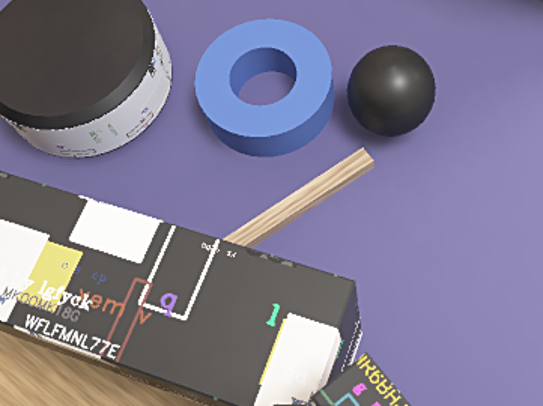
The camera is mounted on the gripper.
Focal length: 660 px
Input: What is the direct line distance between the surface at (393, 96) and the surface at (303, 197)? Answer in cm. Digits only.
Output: 5.9
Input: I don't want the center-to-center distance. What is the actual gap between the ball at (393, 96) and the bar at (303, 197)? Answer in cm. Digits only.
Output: 0.8
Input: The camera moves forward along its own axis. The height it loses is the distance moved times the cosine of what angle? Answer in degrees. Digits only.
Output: 26
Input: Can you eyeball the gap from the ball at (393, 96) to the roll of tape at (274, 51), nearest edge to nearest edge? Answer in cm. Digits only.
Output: 0.8
